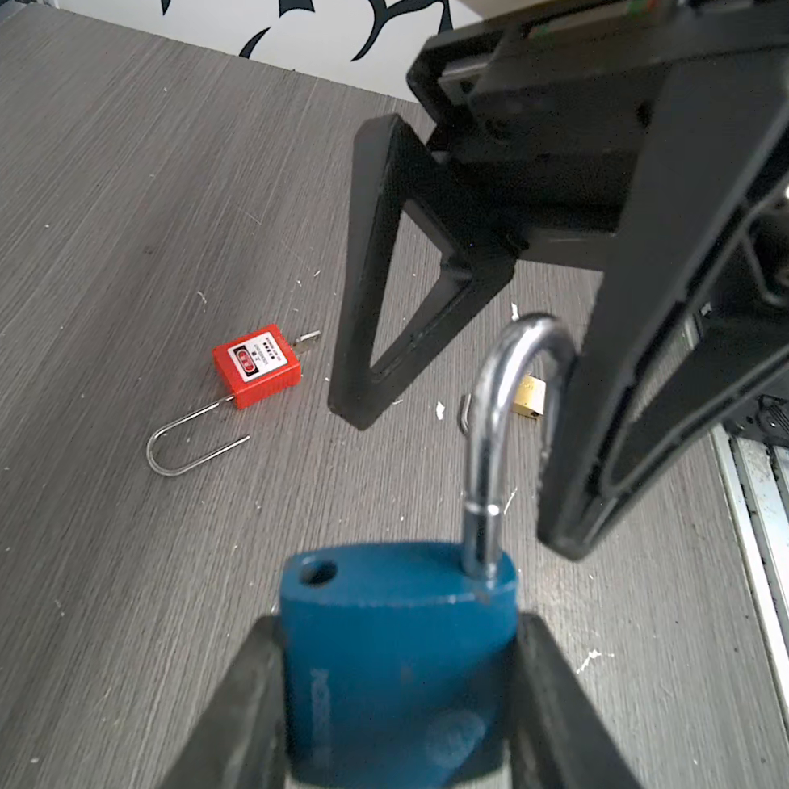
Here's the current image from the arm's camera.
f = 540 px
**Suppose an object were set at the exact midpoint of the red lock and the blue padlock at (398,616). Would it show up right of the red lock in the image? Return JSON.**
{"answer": "yes"}

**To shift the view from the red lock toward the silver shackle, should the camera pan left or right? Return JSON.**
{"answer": "right"}

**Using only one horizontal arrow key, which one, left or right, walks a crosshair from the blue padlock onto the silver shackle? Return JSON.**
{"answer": "right"}

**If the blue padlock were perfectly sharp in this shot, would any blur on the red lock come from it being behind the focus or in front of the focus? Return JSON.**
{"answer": "behind the focus"}

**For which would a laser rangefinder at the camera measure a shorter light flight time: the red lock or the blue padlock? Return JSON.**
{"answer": "the blue padlock"}

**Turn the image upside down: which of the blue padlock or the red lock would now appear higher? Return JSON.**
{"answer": "the blue padlock"}

